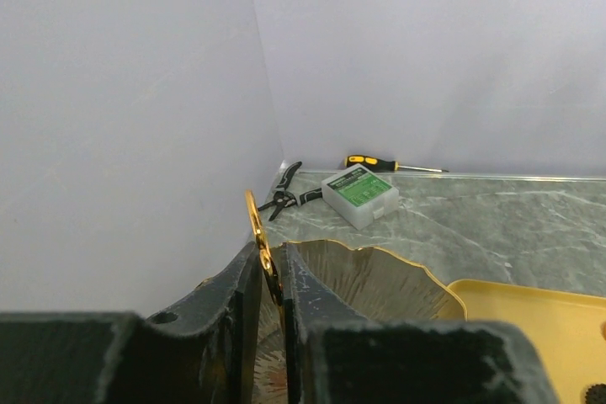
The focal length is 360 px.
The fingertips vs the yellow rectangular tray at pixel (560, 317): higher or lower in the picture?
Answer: The fingertips are higher in the picture.
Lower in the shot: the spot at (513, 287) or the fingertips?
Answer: The spot at (513, 287) is lower in the shot.
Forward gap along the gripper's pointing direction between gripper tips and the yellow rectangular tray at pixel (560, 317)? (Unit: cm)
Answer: In the pointing direction, the distance still to close between the jaws and the yellow rectangular tray is 8.7 cm.
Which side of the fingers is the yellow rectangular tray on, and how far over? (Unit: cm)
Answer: The lateral move that lines the hand up with the yellow rectangular tray is 33.0 cm to the right.
